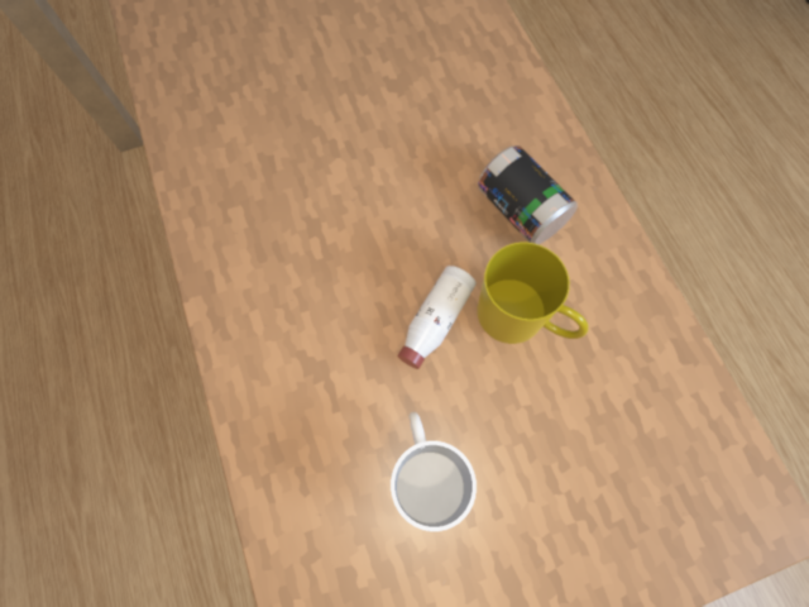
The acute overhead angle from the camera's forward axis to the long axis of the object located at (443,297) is 33°.
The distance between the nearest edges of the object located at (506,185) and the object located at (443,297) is 9cm.
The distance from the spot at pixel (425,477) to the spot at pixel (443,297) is 20cm.
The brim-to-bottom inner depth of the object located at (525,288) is 9cm.
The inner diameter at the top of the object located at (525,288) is 9cm.
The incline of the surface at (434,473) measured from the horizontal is 0°.
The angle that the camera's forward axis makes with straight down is 20°.
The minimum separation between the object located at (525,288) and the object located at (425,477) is 13cm.
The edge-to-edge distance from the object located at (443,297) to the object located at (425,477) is 6cm.
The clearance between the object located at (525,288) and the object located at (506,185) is 4cm.
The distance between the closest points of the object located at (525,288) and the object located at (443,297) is 1cm.
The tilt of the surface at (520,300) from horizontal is 0°.
